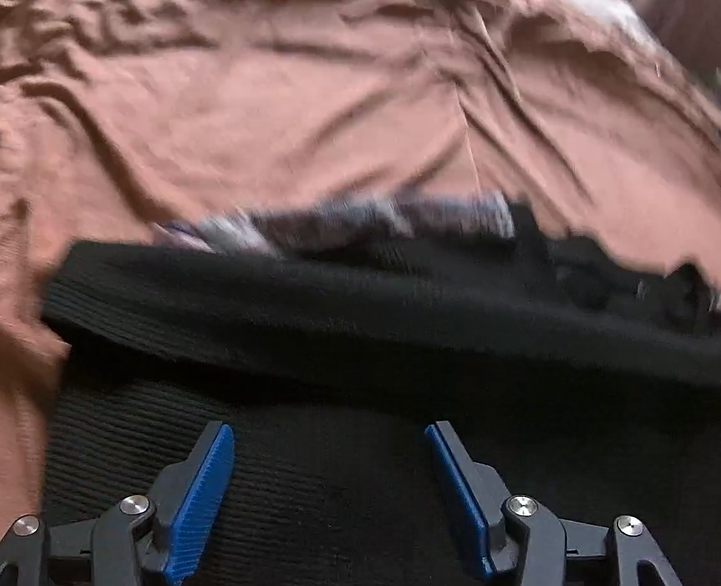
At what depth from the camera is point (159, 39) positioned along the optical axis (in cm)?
24.4

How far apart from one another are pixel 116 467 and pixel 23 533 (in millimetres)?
55

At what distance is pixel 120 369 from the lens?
0.376ft

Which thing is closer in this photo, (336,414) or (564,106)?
(336,414)

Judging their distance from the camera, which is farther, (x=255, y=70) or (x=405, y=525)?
(x=255, y=70)

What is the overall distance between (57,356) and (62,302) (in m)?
0.028

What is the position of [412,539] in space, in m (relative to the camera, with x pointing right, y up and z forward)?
(0.020, -0.084, 0.114)

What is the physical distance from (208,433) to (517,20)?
0.442 meters

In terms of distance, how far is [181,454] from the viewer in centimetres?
11.0

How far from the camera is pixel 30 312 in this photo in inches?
4.93

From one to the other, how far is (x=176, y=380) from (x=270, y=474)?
4.5 centimetres

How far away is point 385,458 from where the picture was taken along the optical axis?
4.91 inches

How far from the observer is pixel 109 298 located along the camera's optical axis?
10.8 cm

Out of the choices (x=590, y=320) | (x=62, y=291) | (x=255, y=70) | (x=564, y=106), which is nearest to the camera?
(x=62, y=291)

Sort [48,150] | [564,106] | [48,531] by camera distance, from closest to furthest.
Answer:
[48,531] → [48,150] → [564,106]

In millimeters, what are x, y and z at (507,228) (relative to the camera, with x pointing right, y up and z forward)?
(75, 34, 189)

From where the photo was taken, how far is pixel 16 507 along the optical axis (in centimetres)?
8.9

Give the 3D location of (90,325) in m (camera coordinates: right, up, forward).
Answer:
(-0.086, -0.009, 0.103)

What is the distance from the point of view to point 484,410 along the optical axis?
0.133 metres

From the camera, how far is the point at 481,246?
0.598 feet

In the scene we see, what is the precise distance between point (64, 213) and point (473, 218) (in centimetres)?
21.0

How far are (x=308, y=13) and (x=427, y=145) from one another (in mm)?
184
